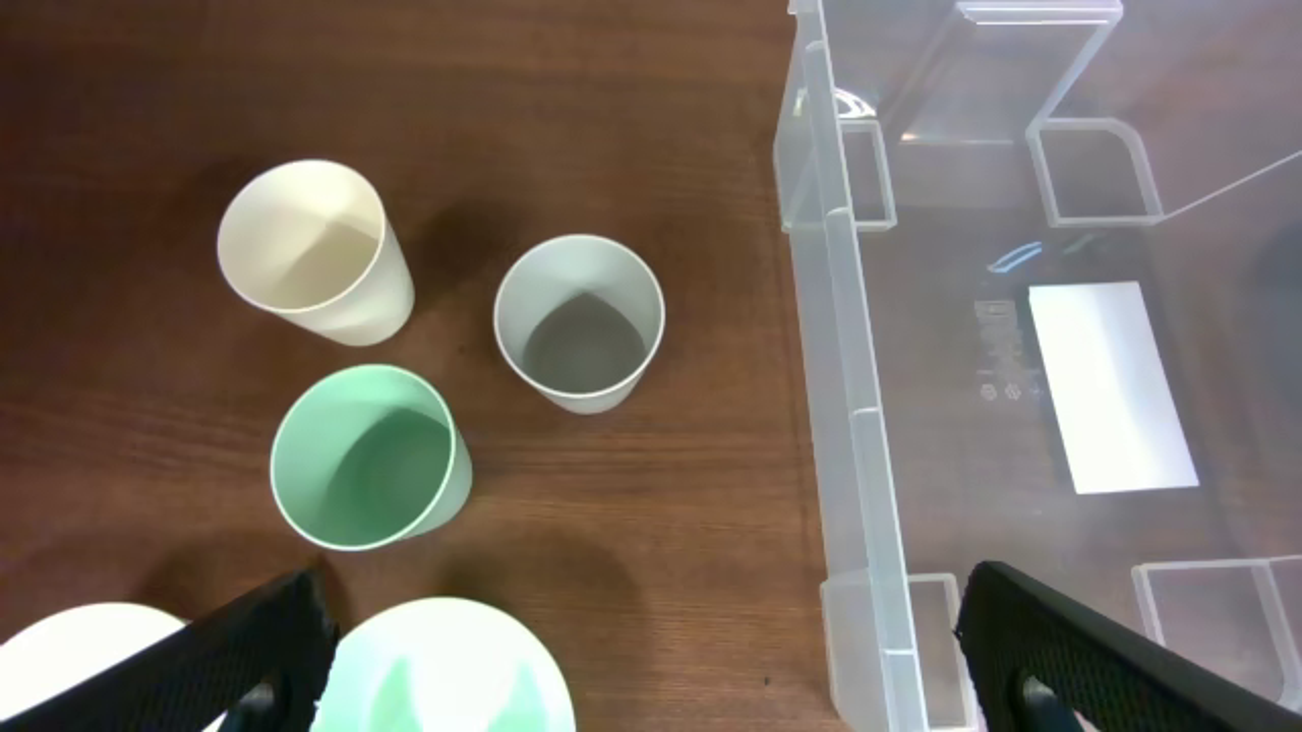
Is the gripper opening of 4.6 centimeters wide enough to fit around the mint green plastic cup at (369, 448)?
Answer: No
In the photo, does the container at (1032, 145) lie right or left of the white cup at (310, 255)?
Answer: right
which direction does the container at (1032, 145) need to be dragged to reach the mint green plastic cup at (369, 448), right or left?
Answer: left
